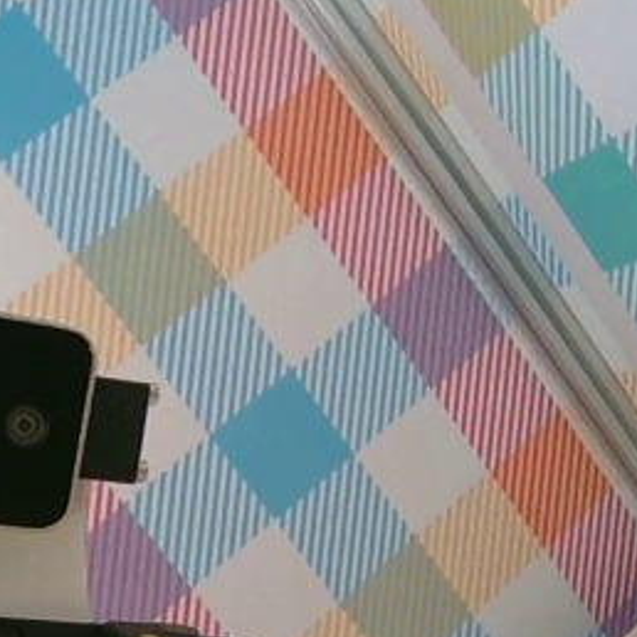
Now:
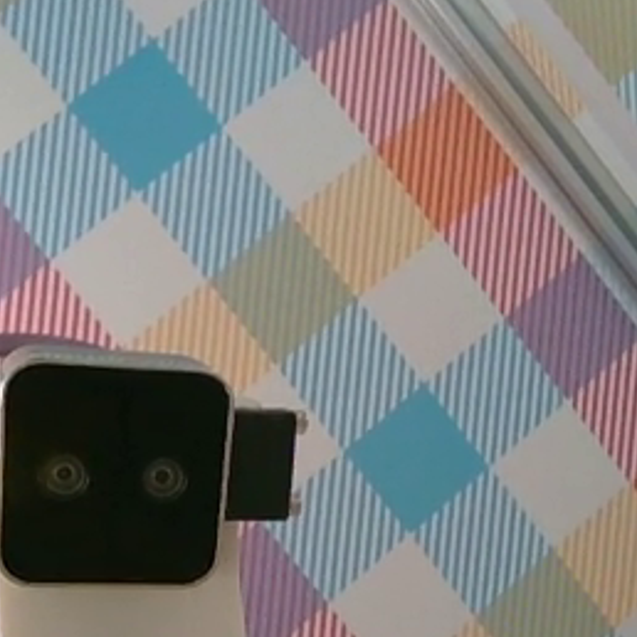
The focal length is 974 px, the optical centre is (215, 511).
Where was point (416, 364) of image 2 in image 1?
[283, 349]
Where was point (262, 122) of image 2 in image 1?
[132, 96]
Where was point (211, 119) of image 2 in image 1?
[78, 90]
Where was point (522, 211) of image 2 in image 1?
[390, 200]
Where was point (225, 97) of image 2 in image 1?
[94, 68]
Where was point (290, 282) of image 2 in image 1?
[157, 262]
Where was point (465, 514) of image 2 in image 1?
[330, 501]
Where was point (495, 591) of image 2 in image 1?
[358, 577]
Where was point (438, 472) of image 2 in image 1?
[304, 459]
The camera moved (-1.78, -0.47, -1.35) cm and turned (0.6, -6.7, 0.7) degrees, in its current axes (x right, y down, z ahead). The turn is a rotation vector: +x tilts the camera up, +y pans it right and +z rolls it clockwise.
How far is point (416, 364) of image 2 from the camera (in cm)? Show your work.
Same point in image 1: (283, 349)
Lens distortion: small
Corrected for the turn = (283, 349) rotated by (-0.6, 6.7, -0.7) degrees = (397, 356)
Parallax in x = 397 − 416 = -19 px
Pixels from centre = 397 − 215 = 182 px
Depth = (focal length × move right − pixels from centre × move ahead) / parallax = (974 × (-1.78) − 182 × (-1.35)) / (-19) = (-1733.72 − (-245.7)) / (-19) = -1488.02 / (-19) = 78.3 cm
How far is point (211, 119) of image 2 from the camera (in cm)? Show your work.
Same point in image 1: (78, 90)
Lens distortion: small
Corrected for the turn = (78, 90) rotated by (-0.6, 6.7, -0.7) degrees = (188, 107)
Parallax in x = 188 − 211 = -23 px
Pixels from centre = 188 − 215 = -27 px
Depth = (focal length × move right − pixels from centre × move ahead) / parallax = (974 × (-1.78) − (-27) × (-1.35)) / (-23) = (-1733.72 − 36.45) / (-23) = -1770.17 / (-23) = 77.0 cm
